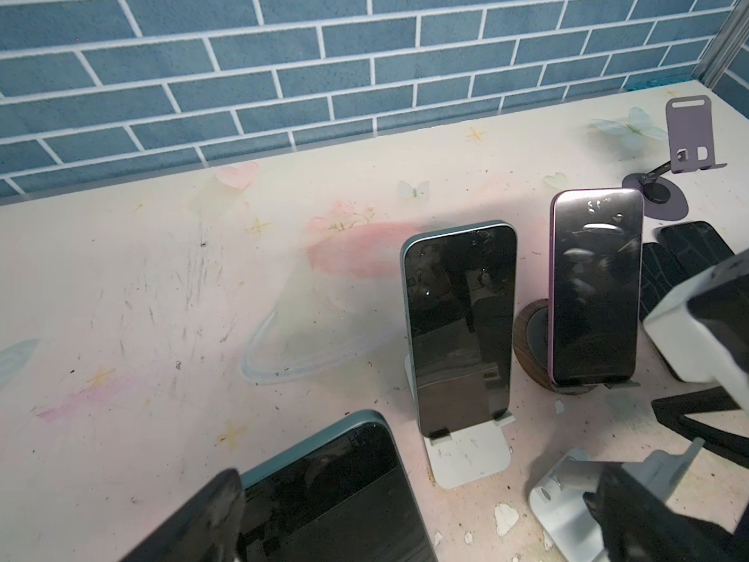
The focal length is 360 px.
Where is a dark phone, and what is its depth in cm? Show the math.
Location: (595, 217)
Endpoints: (593, 384), (597, 189)
Size in the image = sqrt((597 - 593)^2 + (384 - 189)^2) = 195 px
True size ≈ 14.4 cm
Distance = focal length * true size / size in the image = 360 * 14.4 / 195 = 26.6 cm
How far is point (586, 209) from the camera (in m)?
0.27
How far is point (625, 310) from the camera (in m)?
0.28
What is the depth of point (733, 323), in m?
0.11
